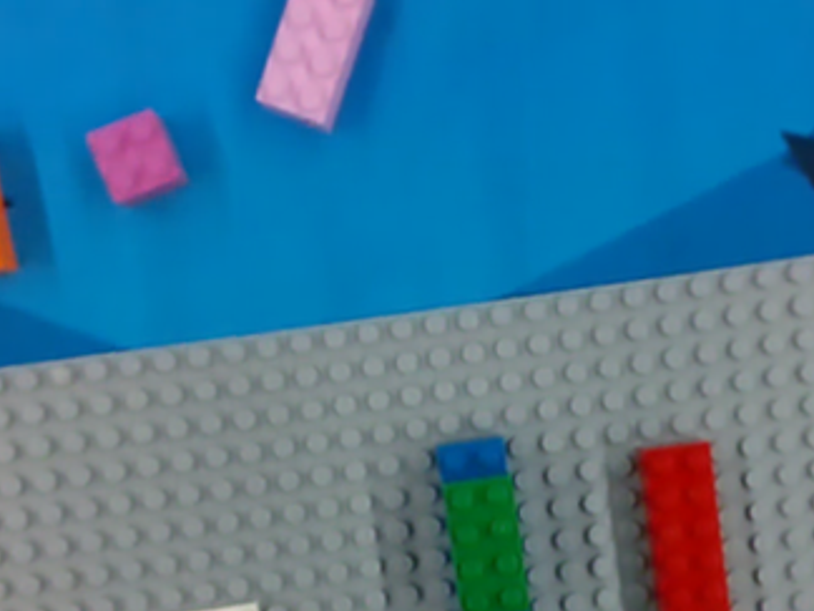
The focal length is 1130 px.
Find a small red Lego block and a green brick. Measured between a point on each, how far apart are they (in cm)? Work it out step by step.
Small red Lego block: at (674, 466), depth ≈ 26.9 cm
Green brick: at (481, 501), depth ≈ 26.1 cm
Offset across the image ≈ 4.7 cm
Depth offset = 26.9 - 26.1 = 0.8 cm
Distance = √(offset across the image² + depth offset²) = √(4.7² + 0.8²) = 4.8 cm
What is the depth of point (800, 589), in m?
0.28
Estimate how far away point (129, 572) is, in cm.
27.3
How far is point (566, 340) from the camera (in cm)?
27.2
